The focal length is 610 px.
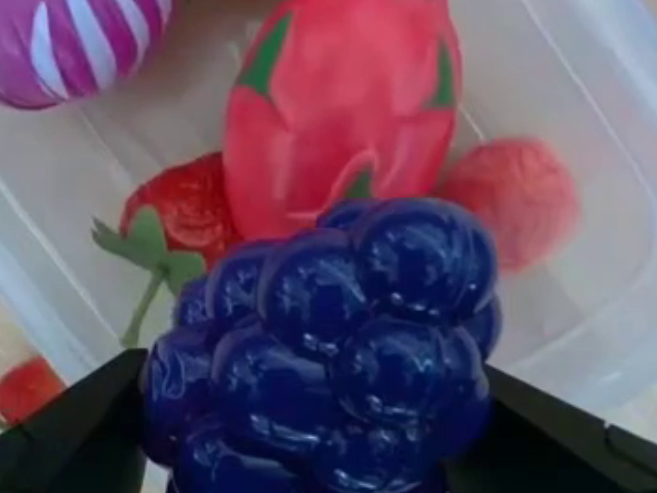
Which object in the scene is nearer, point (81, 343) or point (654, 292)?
point (81, 343)

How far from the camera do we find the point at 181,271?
5.25 inches

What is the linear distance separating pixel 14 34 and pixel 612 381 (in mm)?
166

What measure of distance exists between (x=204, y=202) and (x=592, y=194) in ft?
0.32

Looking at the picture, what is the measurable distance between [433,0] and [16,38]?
80 millimetres

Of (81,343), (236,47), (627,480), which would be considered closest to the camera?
(627,480)

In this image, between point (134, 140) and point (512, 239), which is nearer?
point (512, 239)

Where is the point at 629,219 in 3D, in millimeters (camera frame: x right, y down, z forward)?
(73, -6, 164)

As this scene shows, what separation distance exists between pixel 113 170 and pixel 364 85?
8.4 cm

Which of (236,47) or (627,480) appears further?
(236,47)

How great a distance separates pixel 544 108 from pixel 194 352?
0.12m

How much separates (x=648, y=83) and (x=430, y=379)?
0.12m

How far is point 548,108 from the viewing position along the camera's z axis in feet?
0.53

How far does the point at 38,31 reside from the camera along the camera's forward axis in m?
0.11

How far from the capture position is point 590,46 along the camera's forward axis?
15.8 centimetres

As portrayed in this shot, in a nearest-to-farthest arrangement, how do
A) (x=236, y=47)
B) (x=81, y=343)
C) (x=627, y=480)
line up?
(x=627, y=480)
(x=81, y=343)
(x=236, y=47)

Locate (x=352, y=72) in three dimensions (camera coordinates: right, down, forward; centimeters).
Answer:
(0.4, -3.1, 11.2)

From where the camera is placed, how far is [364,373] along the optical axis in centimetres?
7.2

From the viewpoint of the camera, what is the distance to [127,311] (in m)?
0.17

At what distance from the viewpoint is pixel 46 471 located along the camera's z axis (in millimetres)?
58

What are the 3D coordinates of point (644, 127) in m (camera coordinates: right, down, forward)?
(0.074, -0.028, 0.160)

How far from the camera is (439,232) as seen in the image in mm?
77

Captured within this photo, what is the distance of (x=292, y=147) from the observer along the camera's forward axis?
0.12 m
